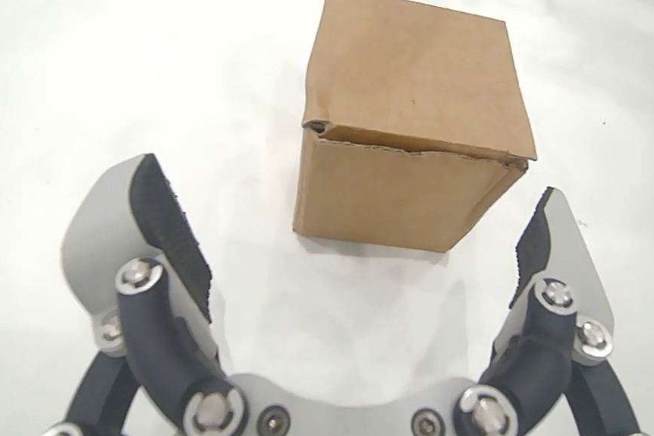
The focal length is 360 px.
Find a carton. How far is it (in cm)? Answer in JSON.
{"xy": [413, 124], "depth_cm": 11.6}
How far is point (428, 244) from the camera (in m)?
0.179
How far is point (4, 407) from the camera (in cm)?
12.8
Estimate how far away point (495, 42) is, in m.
0.142
